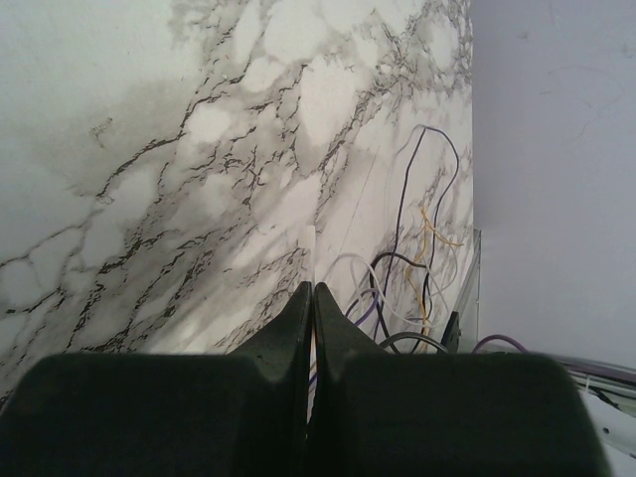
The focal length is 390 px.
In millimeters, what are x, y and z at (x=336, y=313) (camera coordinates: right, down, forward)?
(5, 21, 109)

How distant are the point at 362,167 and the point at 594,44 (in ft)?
1.52

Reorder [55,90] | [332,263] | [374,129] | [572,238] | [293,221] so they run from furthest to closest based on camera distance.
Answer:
[572,238] → [374,129] → [332,263] → [293,221] → [55,90]

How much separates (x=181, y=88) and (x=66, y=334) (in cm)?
8.4

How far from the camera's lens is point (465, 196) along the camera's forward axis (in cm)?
55.2

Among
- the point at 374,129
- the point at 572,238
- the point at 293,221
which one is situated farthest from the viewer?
the point at 572,238

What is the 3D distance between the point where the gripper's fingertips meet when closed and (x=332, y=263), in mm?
84

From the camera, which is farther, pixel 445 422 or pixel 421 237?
pixel 421 237

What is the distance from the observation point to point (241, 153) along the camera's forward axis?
0.16 meters

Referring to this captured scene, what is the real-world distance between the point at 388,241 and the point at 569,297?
0.56 meters

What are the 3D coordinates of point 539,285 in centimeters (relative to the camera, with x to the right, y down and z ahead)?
(40.5, 8.4, 70.6)

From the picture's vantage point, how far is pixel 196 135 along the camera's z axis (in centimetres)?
13.7

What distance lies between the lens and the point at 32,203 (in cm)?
9.6

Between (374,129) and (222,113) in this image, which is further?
(374,129)

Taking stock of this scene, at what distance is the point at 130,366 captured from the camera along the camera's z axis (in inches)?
1.31

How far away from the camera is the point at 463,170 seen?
0.52 meters

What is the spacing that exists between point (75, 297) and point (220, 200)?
0.201ft

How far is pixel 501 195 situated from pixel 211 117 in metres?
0.62

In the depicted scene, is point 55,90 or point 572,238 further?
point 572,238

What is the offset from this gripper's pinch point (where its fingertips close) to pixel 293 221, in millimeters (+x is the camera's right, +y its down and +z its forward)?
(-6, -27, 45)

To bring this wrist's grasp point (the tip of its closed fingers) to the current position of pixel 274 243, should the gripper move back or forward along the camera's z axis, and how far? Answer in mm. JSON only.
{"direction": "forward", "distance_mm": 33}

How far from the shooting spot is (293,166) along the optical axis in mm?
190

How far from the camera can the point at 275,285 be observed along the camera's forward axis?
0.19m

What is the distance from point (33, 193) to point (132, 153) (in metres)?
0.03

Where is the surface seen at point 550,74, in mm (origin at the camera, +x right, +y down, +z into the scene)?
(327, -233, 541)

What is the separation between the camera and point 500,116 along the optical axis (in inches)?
23.46

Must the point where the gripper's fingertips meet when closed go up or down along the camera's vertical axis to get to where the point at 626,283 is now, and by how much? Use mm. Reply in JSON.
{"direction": "down", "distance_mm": 54}
